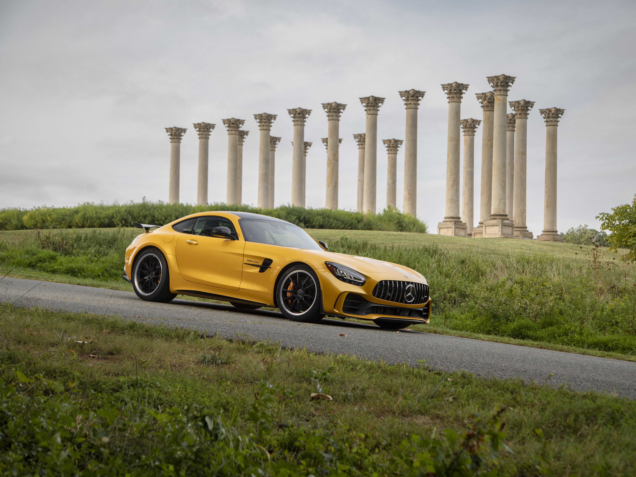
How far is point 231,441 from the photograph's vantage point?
2.55 metres

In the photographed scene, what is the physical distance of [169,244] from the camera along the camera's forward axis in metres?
9.75

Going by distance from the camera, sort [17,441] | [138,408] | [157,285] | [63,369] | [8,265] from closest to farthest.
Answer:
[17,441] < [138,408] < [63,369] < [157,285] < [8,265]

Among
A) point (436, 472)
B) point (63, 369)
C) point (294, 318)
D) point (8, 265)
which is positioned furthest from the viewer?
point (8, 265)

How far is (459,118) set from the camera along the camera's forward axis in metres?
39.2

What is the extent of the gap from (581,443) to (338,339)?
361 centimetres

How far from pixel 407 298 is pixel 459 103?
32.7 meters

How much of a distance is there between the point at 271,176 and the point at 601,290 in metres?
40.8

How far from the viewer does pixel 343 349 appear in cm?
582

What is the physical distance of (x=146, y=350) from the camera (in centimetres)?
510

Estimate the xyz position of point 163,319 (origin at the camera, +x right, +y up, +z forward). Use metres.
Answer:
(-1.90, -1.00, 7.05)

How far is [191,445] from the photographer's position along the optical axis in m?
2.65

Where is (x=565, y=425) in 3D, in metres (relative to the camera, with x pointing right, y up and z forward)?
(1.49, -1.13, 3.44)

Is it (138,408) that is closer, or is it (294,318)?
(138,408)

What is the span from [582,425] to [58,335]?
4.35m

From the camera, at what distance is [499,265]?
15.1 meters

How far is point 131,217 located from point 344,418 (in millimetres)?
28998

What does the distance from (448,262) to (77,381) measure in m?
12.9

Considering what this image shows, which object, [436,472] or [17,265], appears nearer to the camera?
[436,472]

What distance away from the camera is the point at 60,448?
2.56 m

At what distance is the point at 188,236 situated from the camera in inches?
381

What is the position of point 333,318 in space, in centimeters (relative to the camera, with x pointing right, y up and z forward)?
(28, -144, 1030)

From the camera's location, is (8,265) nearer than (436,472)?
No
